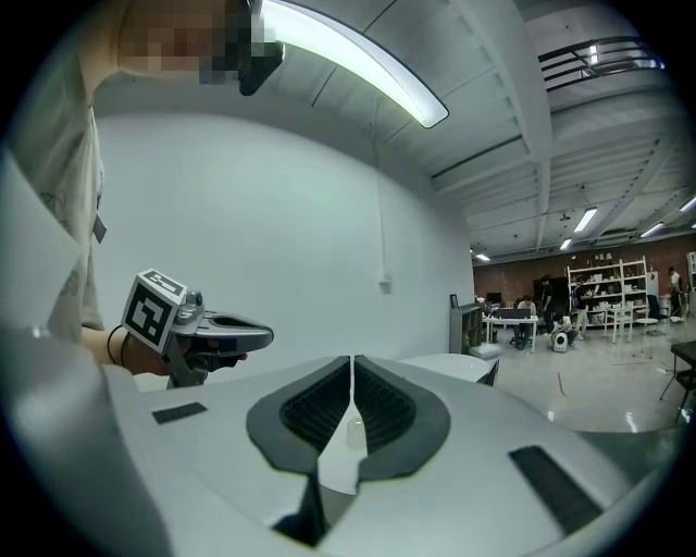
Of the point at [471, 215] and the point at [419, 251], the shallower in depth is the point at [419, 251].
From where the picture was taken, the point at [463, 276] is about 6.3ft away.
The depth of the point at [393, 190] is 4.0ft.
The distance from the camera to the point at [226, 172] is 1.9ft.
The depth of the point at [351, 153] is 3.4ft.
